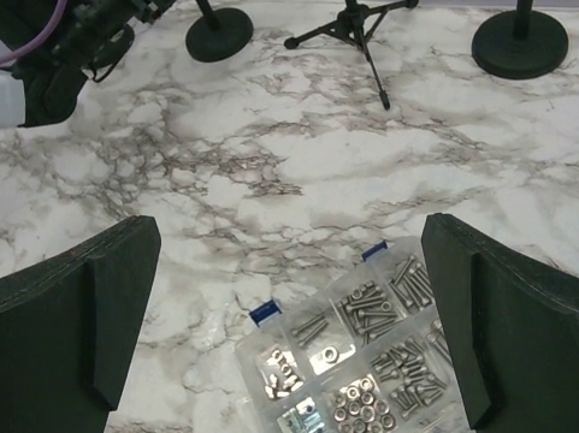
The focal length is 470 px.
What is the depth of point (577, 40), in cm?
56.8
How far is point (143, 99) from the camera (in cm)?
71.0
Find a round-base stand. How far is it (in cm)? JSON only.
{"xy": [507, 58], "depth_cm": 56.1}
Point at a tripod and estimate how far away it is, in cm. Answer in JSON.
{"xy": [347, 28], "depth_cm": 59.5}
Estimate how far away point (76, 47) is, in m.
0.485
